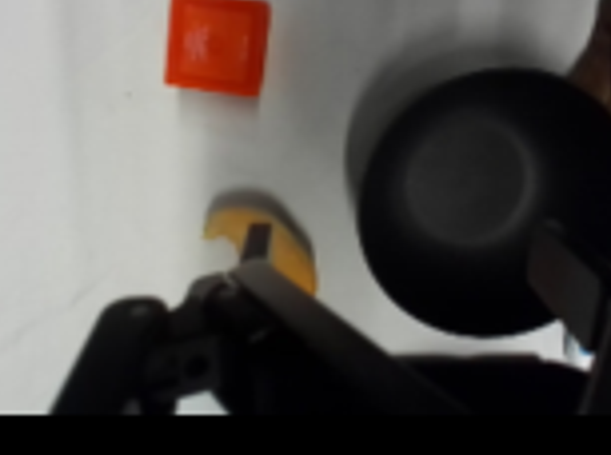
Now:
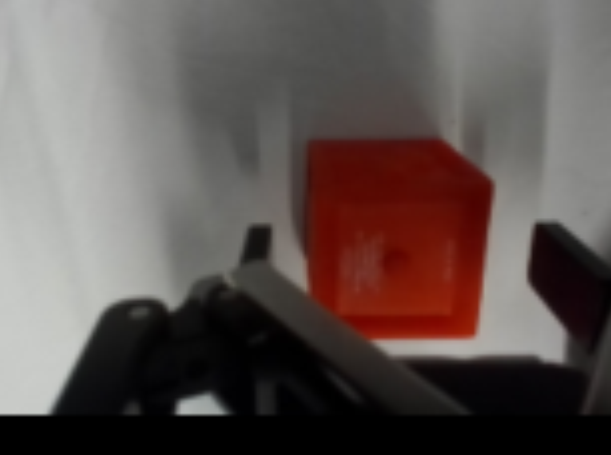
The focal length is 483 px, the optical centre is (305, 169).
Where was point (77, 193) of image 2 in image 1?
[48, 13]
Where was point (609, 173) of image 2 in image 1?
[368, 45]
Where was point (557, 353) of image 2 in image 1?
[338, 164]
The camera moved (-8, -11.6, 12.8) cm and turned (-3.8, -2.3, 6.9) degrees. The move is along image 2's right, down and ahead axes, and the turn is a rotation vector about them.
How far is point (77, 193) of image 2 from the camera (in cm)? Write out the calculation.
Same point in image 1: (48, 13)
Lens distortion: small
With the camera's turn undone = (48, 13) rotated by (3.8, 2.3, -6.9) degrees = (48, 12)
Disparity in y = 12 - 193 = -181 px
Pixels from centre = 12 - 169 = -157 px
Depth = (focal length * move down - pixels from centre * move ahead) / disparity = (483 * (-11.6) - (-157) * 12.8) / (-181) = (-5602.8 - (-2009.6)) / (-181) = -3593.2 / (-181) = 19.9 cm
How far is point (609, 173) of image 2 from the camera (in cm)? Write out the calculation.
Same point in image 1: (368, 45)
Lens distortion: small
With the camera's turn undone = (368, 45) rotated by (3.8, 2.3, -6.9) degrees = (372, 1)
Disparity in x = 372 - 609 = -237 px
Pixels from centre = 372 - 305 = 67 px
Depth = (focal length * move right - pixels from centre * move ahead) / disparity = (483 * (-8) - 67 * 12.8) / (-237) = (-3864 - 857.6) / (-237) = -4721.6 / (-237) = 19.9 cm
